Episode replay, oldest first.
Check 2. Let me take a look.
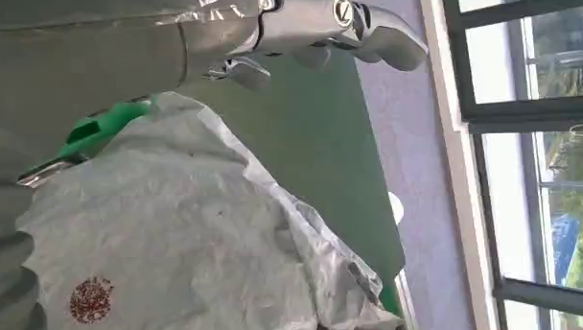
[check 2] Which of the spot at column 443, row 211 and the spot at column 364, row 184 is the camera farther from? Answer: That would be the spot at column 443, row 211.
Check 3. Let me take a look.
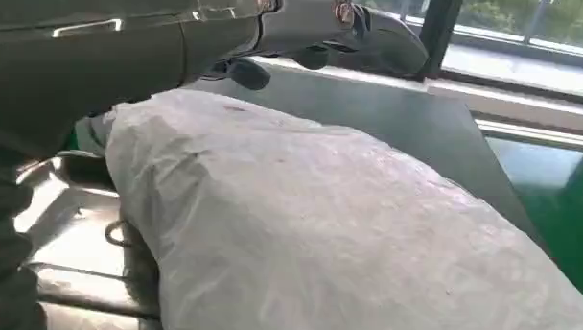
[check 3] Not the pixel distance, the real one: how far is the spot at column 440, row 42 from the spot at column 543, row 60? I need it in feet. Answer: The distance is about 2.5 feet.
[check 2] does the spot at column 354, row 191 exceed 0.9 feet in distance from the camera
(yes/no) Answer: Yes
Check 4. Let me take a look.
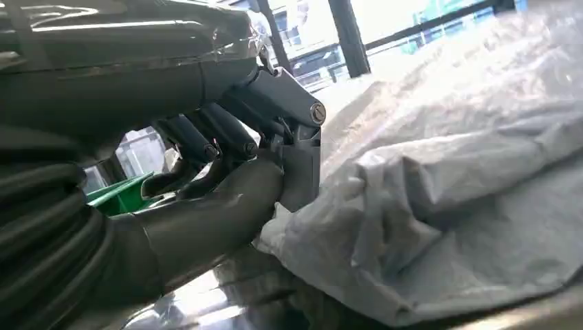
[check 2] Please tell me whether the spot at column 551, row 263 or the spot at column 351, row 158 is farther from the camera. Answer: The spot at column 551, row 263 is the farther one.
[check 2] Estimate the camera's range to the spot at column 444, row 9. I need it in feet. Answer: Depth: 7.6 feet.
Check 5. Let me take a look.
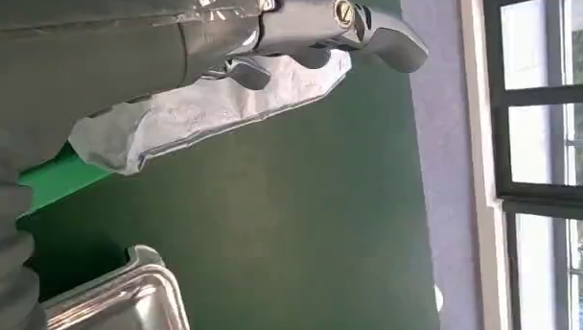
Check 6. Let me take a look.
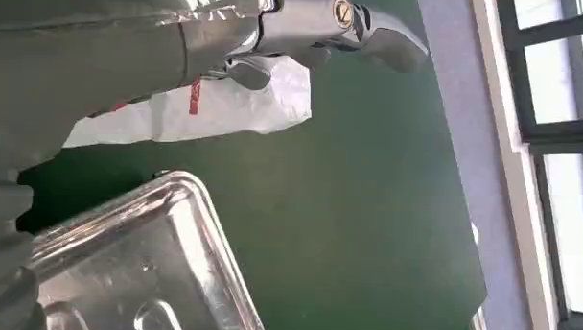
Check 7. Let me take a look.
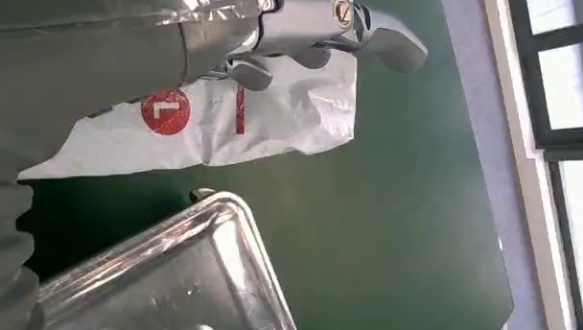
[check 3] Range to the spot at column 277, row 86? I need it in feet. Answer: It's about 2.0 feet away.
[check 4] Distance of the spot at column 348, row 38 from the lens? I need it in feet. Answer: It's about 8.1 feet away.
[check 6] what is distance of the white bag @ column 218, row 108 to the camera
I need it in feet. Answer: Maybe 0.6 feet.
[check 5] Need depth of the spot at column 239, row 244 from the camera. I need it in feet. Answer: Maybe 1.2 feet.
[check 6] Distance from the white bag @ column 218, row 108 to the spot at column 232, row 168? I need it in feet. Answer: Looks like 0.5 feet.
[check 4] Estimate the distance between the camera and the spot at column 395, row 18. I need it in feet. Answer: 8.4 feet, roughly.
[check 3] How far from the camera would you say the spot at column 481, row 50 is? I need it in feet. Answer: The depth is 8.7 feet.
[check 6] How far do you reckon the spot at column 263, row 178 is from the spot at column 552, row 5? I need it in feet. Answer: Around 8.0 feet, point to point.
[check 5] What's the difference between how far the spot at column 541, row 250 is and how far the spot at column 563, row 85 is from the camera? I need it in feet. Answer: The spot at column 541, row 250 is farther by 1.1 feet.
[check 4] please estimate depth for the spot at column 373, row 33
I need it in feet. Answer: Around 8.5 feet.
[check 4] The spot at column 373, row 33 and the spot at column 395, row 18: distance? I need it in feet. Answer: ~0.8 feet
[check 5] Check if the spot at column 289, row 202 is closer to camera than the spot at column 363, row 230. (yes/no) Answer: Yes
